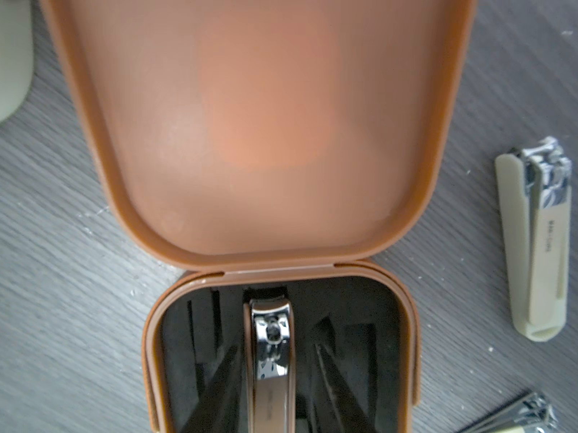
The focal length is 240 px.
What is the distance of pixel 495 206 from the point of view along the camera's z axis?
110mm

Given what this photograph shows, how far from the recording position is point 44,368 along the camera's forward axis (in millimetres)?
108

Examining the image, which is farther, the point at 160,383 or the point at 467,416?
the point at 467,416

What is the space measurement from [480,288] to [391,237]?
68 millimetres

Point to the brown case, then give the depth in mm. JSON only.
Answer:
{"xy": [266, 130], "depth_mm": 76}

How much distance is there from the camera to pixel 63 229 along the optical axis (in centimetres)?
9.9

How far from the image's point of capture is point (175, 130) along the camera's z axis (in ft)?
0.242

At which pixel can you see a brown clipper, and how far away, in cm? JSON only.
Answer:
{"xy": [271, 356], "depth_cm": 7.9}

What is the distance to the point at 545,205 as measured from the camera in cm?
9.8

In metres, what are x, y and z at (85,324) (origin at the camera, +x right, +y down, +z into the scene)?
(-0.090, 0.045, 0.106)

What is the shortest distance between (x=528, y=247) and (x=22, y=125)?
0.209 meters

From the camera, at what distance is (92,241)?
101 mm

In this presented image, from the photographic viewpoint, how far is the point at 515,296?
0.375 feet

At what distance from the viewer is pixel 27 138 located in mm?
93

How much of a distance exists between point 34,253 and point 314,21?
0.136m

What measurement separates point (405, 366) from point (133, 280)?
0.383ft

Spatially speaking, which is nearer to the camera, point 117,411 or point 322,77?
point 322,77

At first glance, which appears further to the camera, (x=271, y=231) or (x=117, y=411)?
(x=117, y=411)

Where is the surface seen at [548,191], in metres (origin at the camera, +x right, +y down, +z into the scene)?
(0.101, -0.009, 0.096)
